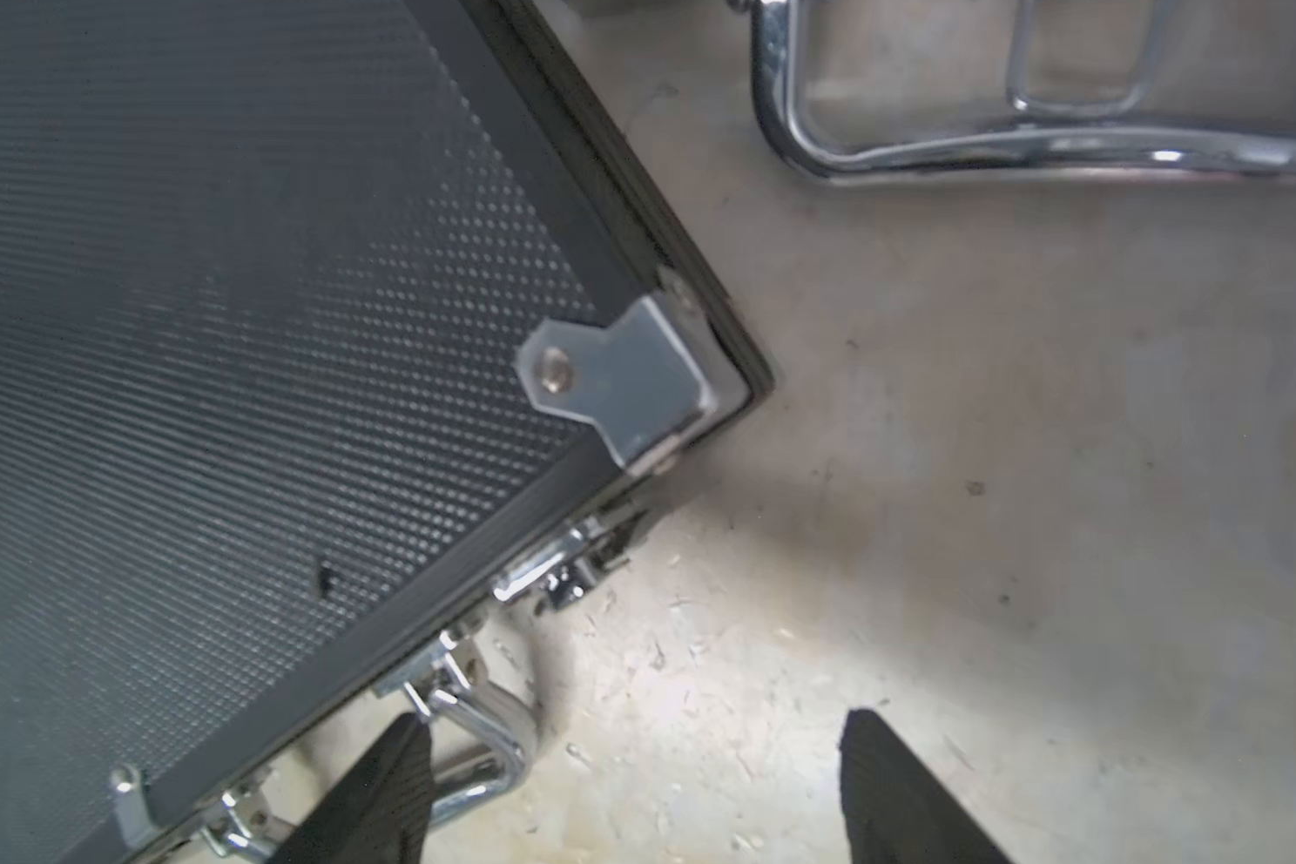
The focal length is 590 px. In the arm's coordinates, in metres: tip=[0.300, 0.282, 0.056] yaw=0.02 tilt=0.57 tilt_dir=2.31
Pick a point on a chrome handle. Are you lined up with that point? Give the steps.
Chrome handle: pixel (1056, 149)
Spot straight below the gripper: (719, 608)
Gap right in the picture ≈ 0.061 m
Gap up in the picture ≈ 0.088 m
Picture right, in the arm's axes = (cos(yaw), sin(yaw)) = (cos(0.02), sin(0.02)) = (1.000, 0.020)
Picture up, in the arm's axes = (-sin(yaw), cos(yaw)) = (-0.020, 1.000)
Move = gap right × picture right + gap up × picture up = 0.061 × (1.000, 0.020) + 0.088 × (-0.020, 1.000) = (0.059, 0.089) m
Goal = tip + move = (0.300, 0.282) + (0.059, 0.089) = (0.359, 0.371) m
Length of the move = √(0.059² + 0.089²) = 0.107 m
Lined up (within 0.02 m)? 0.107 ≥ 0.02, so no
